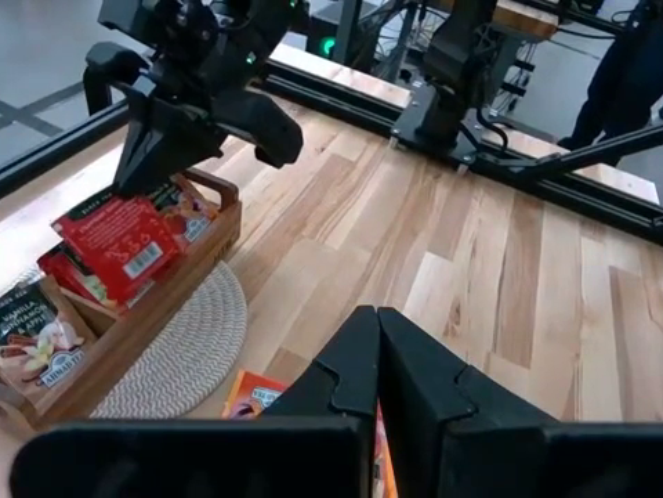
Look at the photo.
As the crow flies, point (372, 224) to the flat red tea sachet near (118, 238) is 28 centimetres.
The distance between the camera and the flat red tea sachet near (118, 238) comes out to 33 centimetres.
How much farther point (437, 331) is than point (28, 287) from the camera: 13 centimetres.
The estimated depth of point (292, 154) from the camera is 31 centimetres.
